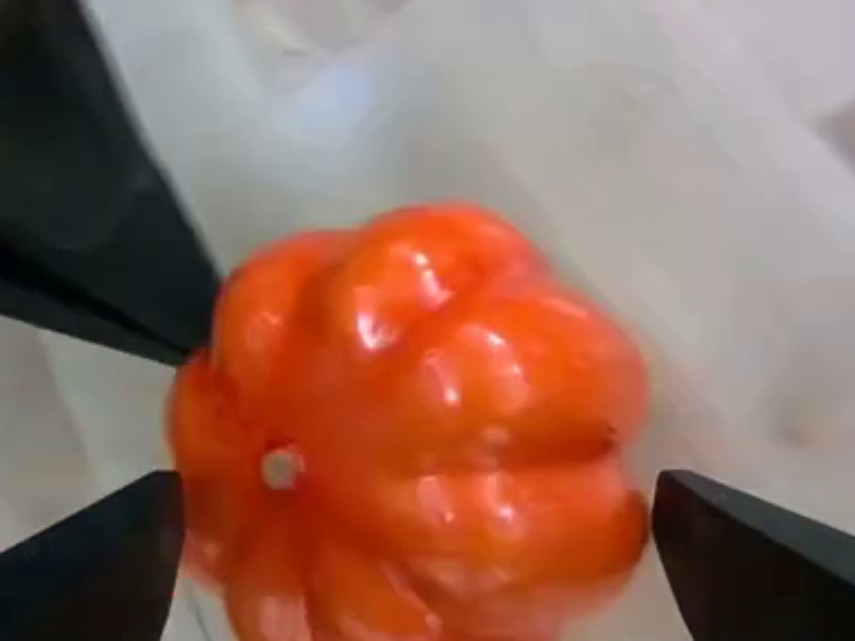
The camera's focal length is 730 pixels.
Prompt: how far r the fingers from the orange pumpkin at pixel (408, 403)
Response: Approximately 2.1 centimeters.

